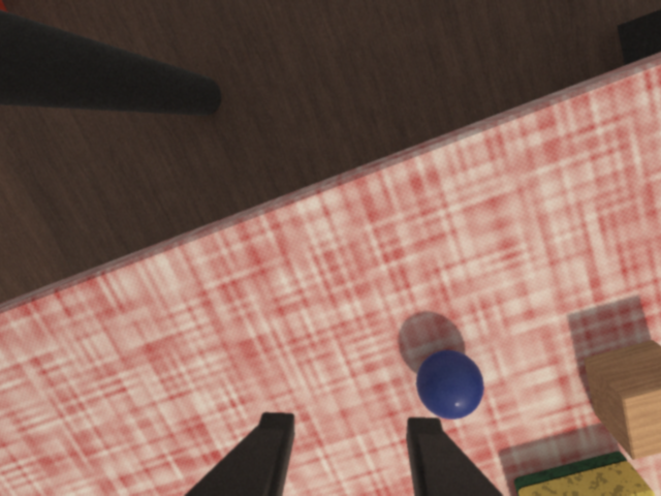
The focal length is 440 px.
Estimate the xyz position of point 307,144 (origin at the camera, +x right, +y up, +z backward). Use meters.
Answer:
(-0.055, 0.249, -1.064)

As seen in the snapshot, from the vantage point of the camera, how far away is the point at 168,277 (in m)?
0.202

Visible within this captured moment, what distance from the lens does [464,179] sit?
0.602ft

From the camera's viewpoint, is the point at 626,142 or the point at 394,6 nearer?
the point at 626,142

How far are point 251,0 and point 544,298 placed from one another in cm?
101.2

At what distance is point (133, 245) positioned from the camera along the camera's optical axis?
1156 mm

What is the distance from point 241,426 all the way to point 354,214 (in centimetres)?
12.1

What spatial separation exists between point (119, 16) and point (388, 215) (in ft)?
3.557

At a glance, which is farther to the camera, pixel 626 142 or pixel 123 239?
pixel 123 239

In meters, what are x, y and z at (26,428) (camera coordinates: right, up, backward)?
(-0.152, -0.090, -0.228)

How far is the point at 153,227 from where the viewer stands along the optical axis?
1.141 meters

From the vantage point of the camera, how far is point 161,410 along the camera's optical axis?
22.2cm

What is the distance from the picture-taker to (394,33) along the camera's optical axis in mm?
987

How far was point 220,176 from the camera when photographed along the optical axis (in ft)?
3.595

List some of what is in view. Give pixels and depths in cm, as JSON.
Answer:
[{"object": "block", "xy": [648, 399], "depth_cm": 17.1}, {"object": "ball", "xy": [449, 384], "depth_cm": 18.0}]

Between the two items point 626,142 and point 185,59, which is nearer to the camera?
point 626,142

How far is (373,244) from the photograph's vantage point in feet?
0.634

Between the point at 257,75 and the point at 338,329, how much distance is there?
3.105 feet
